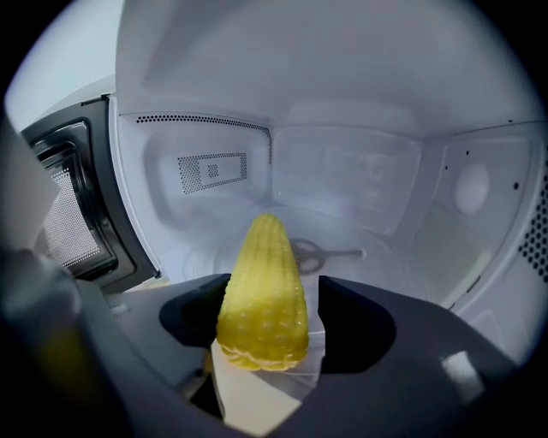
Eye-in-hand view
Q: The spot at (379, 210): more than 4in from the lens or not?
A: Yes.
Q: The yellow corn cob at pixel (261, 294): more than 1.9in from the lens or not?
A: Yes.
Q: The spot at (272, 156): more than 6.5in from the lens or not?
A: Yes.
Q: The spot at (373, 266): more than 13in from the lens or not?
A: No.
Q: The spot at (194, 272): more than 8.8in from the lens or not?
A: No.
Q: The spot at (211, 255): more than 9in from the lens or not?
A: No.
